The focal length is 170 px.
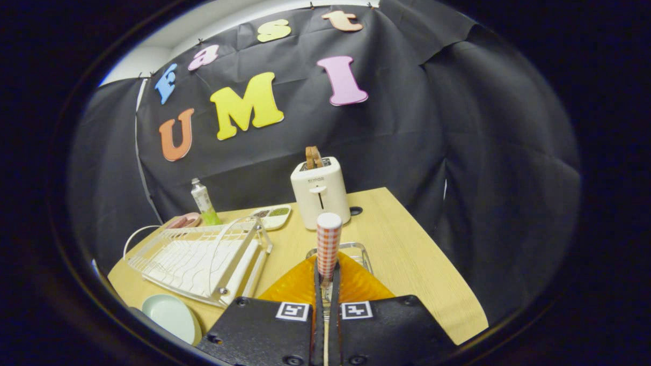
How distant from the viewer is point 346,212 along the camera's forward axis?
16.96 inches

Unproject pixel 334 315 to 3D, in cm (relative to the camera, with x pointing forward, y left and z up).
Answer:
(5.8, -0.4, -7.2)

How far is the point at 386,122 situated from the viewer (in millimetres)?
688

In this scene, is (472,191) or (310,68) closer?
(472,191)

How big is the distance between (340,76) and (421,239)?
0.767 m

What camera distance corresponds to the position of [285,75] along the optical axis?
0.630 metres

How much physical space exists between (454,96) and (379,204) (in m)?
0.621

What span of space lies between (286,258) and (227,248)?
0.189 metres

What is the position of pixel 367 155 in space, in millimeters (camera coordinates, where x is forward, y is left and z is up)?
(730, -181, 136)

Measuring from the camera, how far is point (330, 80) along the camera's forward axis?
0.636 meters

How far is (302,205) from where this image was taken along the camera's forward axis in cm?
42.3

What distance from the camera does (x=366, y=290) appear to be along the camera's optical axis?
0.079m

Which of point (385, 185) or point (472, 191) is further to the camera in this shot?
point (385, 185)

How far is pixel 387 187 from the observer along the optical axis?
76.4cm

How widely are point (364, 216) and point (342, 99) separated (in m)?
0.554

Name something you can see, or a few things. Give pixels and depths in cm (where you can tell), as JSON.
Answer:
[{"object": "pale green plate", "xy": [172, 315]}, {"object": "pink dish", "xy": [184, 221], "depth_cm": 58.0}, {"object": "spoon", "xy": [329, 242], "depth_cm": 8.9}, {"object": "white divided dish", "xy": [273, 215], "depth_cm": 55.6}, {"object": "white toaster", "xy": [320, 191], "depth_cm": 39.1}, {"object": "small bottle", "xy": [203, 202], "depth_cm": 49.1}]

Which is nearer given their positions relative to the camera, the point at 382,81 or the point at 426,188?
the point at 382,81

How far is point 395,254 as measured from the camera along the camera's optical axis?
282 mm
